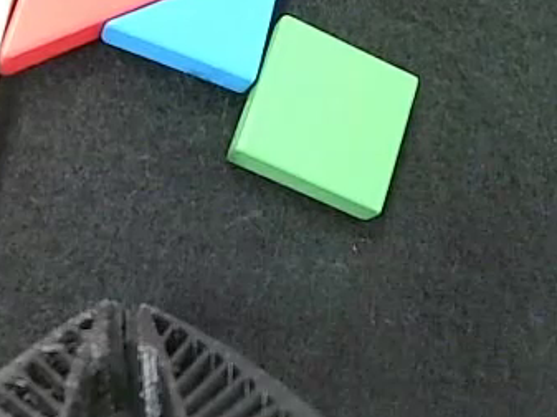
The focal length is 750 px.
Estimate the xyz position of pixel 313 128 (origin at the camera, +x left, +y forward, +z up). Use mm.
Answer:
(-8, 168, 18)

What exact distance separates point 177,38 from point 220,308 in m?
0.059

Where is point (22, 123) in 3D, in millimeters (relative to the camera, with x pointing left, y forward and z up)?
(53, 150, 18)

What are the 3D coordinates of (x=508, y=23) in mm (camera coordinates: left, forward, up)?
(-58, 201, 47)

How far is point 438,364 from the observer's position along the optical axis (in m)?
0.173

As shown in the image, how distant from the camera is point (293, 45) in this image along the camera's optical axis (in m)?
0.171

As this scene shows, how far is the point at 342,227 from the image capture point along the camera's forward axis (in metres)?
0.172

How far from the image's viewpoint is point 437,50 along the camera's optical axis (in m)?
0.192

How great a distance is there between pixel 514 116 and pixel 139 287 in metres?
0.104

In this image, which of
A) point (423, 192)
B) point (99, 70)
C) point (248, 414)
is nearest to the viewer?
point (248, 414)

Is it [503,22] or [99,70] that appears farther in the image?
[503,22]

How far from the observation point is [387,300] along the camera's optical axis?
0.563 feet

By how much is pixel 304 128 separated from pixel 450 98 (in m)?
0.043

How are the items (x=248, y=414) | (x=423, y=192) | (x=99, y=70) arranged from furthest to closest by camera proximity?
(x=423, y=192)
(x=99, y=70)
(x=248, y=414)

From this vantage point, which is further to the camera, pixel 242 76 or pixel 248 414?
pixel 242 76

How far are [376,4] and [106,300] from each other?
0.323ft

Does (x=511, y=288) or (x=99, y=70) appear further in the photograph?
(x=511, y=288)

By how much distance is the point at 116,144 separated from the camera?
0.513ft

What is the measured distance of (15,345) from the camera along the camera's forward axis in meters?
0.140

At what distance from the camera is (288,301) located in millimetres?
163

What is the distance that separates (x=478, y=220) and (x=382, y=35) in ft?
0.163

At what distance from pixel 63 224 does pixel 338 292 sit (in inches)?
2.42

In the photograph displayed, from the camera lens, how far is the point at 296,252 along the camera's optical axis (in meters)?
0.166
